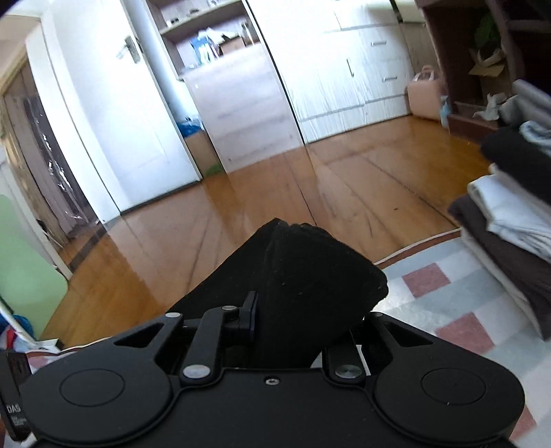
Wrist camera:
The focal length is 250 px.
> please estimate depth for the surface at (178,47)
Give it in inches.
I'd say 44 inches.
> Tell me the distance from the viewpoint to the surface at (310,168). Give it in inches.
The surface at (310,168) sits about 37 inches away.
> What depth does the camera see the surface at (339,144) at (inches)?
It's about 43 inches away.
